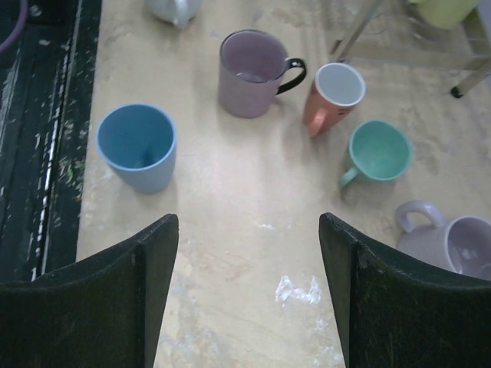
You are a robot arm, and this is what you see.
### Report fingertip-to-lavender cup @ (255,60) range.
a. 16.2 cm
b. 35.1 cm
b

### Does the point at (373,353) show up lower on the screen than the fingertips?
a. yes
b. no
a

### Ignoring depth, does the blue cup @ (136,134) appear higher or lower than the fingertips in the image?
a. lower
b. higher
b

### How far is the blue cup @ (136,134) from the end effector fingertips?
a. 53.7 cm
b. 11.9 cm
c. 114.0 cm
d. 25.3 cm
d

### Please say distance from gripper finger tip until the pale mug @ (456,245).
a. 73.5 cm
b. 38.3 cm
b

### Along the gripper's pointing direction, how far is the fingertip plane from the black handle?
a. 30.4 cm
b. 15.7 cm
a

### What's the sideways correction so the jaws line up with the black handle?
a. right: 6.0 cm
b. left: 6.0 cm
a

